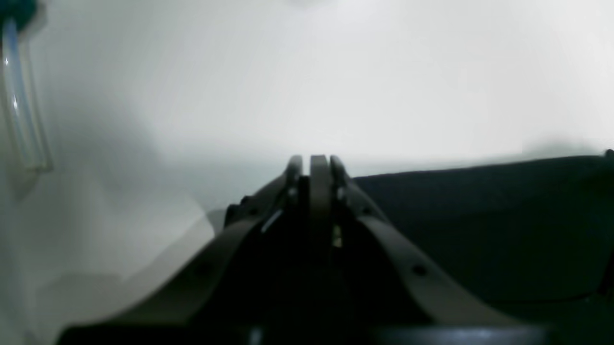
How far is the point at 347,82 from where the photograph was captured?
0.226 meters

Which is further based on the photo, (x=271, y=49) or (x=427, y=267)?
(x=271, y=49)

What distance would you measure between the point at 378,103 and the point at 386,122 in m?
0.018

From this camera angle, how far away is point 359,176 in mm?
215

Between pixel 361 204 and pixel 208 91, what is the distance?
6.68 inches

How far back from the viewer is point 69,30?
0.192m

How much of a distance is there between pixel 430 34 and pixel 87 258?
1.111 ft

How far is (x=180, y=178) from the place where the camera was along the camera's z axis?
194mm

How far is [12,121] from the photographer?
177mm

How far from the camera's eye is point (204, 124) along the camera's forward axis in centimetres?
20.2

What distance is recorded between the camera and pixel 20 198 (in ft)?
0.569

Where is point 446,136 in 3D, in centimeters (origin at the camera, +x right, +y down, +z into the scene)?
(12.2, -3.5, 23.7)

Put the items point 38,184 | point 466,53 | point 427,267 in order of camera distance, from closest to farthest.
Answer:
point 427,267 < point 38,184 < point 466,53

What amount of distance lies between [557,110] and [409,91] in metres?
0.166

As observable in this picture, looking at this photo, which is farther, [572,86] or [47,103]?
[572,86]

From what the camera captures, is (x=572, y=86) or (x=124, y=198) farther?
(x=572, y=86)

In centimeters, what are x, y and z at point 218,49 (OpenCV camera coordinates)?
(-7.6, -10.2, 21.1)

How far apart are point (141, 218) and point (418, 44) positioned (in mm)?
277

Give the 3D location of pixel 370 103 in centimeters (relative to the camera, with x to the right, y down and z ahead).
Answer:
(5.1, -6.3, 22.8)

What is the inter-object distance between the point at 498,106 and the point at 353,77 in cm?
14.7

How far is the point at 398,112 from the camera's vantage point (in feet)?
0.759

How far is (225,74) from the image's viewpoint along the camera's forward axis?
20.9cm

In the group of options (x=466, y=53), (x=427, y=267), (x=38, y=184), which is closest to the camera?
(x=427, y=267)
